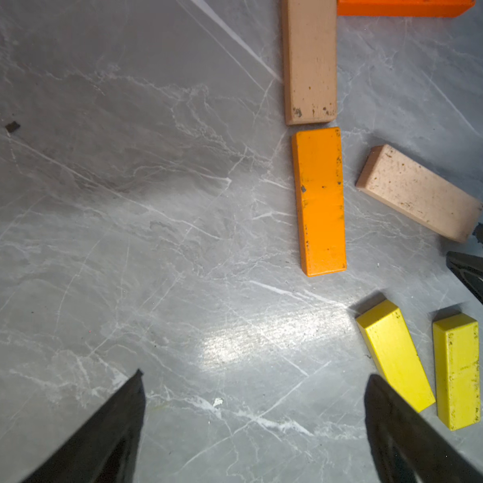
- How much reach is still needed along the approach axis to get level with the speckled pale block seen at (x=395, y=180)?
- about 4.3 inches
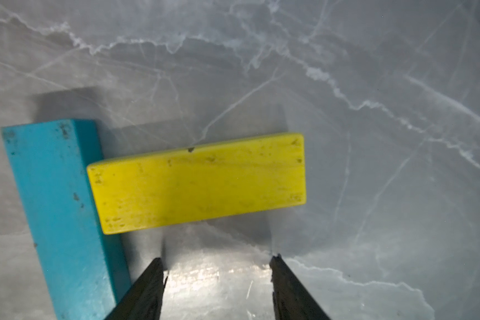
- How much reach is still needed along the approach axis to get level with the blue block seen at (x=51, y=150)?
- about 0.2 inches
